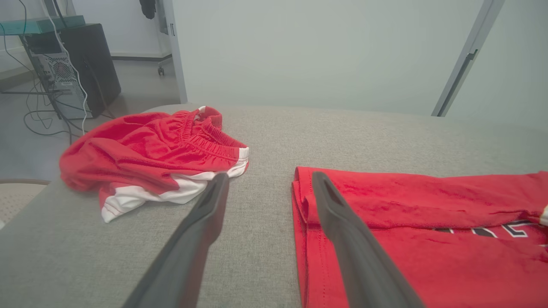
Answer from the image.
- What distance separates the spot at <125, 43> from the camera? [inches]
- 92.0 in
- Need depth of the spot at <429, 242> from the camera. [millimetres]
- 200 mm
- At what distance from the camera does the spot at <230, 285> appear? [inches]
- 6.9 in
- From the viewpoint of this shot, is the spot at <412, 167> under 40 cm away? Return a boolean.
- true
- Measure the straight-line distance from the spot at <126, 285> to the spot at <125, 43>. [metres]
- 2.960 m
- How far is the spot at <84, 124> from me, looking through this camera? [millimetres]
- 1206 mm
